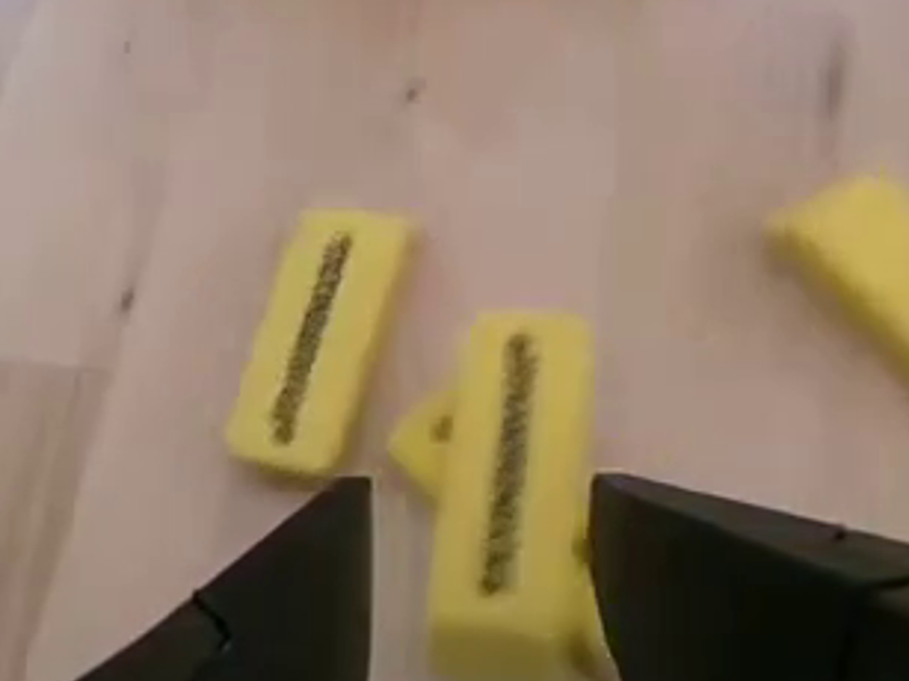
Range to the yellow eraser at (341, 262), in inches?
Estimated at 7.2 inches.
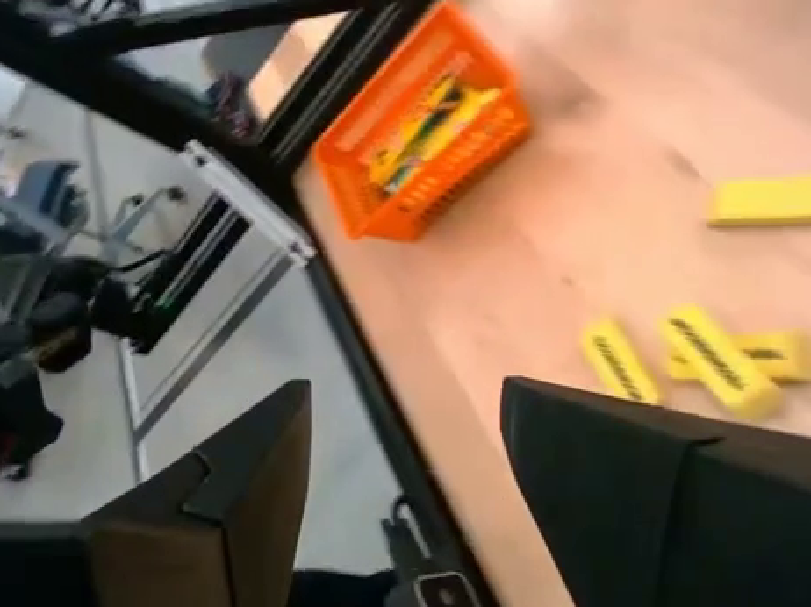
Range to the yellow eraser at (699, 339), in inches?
Estimated at 10.7 inches.
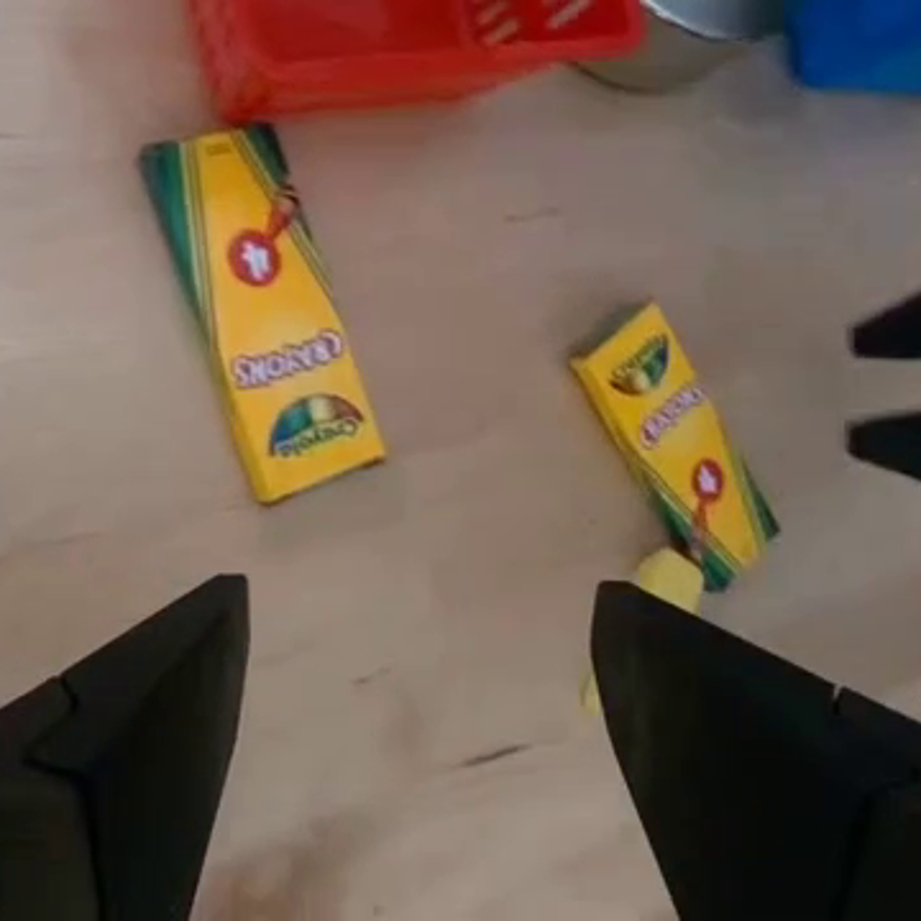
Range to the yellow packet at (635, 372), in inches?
Estimated at 10.8 inches.
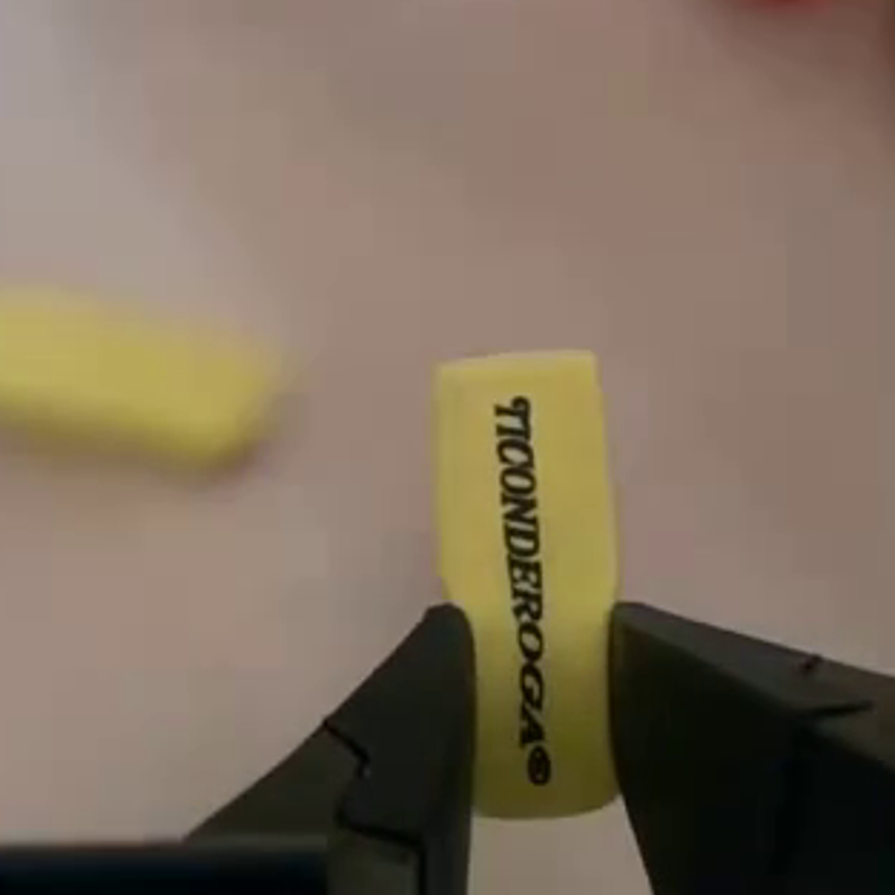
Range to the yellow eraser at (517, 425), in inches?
Estimated at 4.5 inches.
